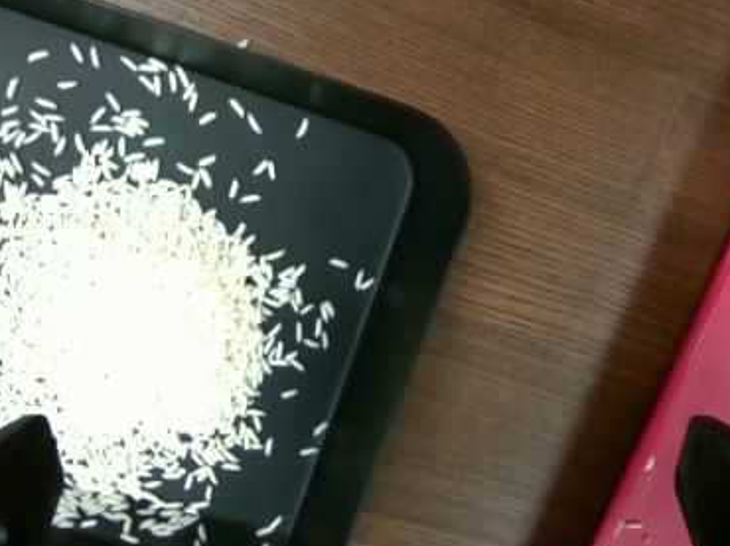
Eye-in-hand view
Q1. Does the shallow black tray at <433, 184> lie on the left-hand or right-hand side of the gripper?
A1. Right.

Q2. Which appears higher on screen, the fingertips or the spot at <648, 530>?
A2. The fingertips.

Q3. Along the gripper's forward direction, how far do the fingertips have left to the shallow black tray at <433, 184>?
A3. 127 millimetres.

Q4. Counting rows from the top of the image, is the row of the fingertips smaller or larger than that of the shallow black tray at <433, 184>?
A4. Larger.

